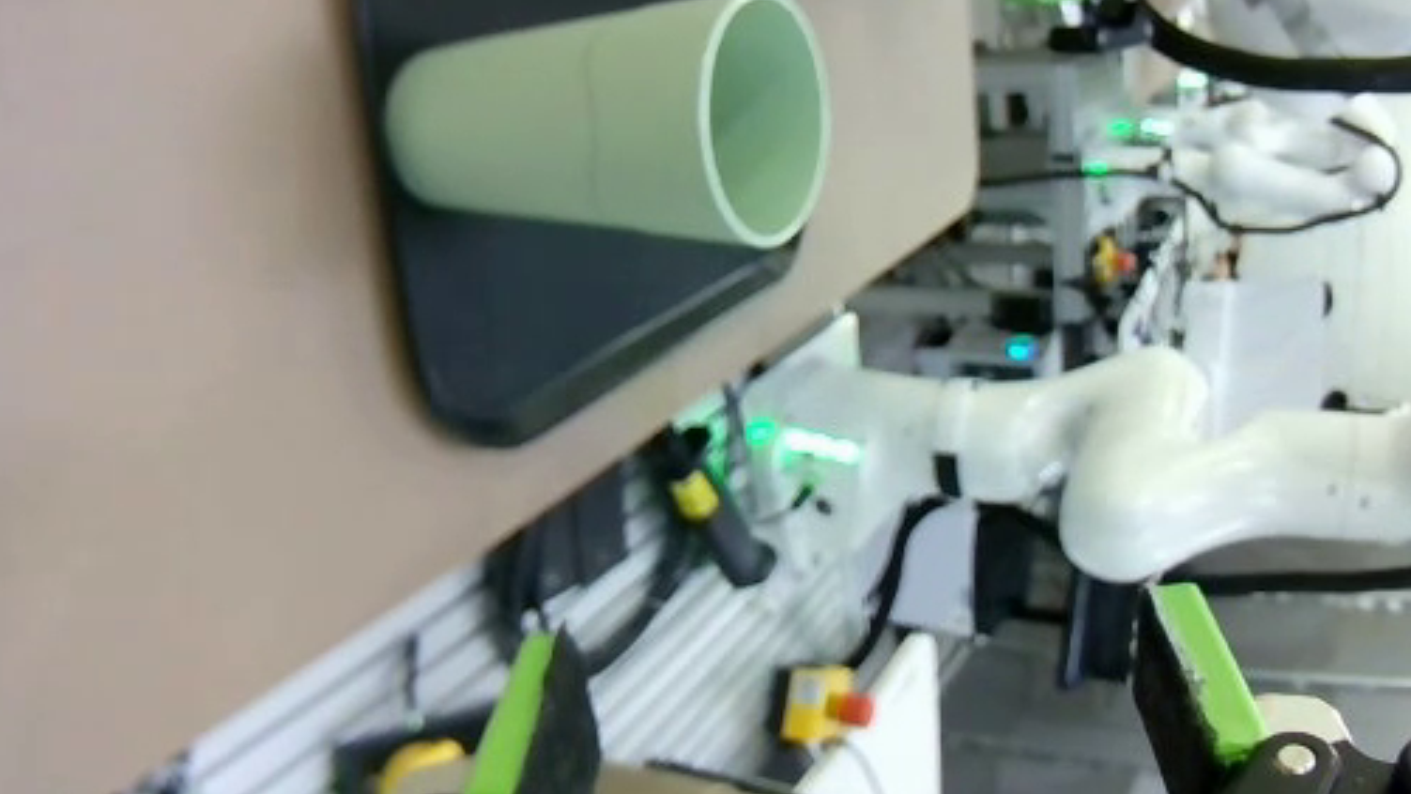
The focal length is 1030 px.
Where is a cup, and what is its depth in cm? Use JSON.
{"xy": [668, 116], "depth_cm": 30.8}
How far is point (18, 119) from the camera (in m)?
0.249
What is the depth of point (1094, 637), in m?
3.296
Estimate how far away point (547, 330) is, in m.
0.481
